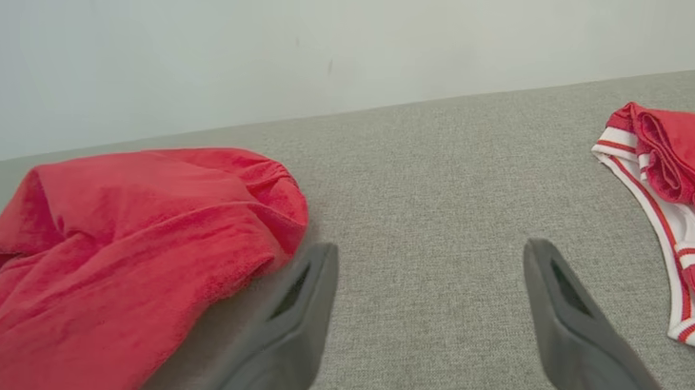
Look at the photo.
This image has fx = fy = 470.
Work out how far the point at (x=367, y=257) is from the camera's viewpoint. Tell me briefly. About 25.4 cm.
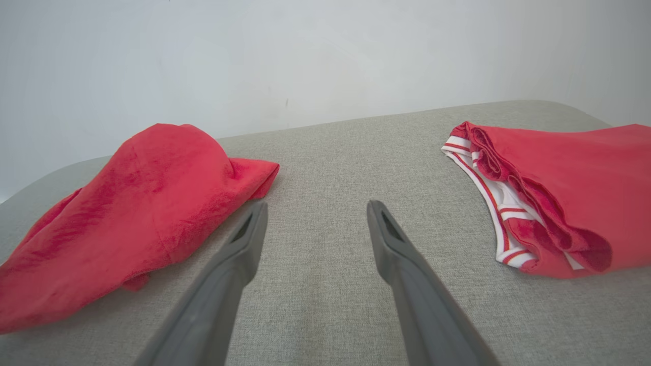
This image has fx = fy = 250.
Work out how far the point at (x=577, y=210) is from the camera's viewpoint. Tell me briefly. About 16.2 cm.
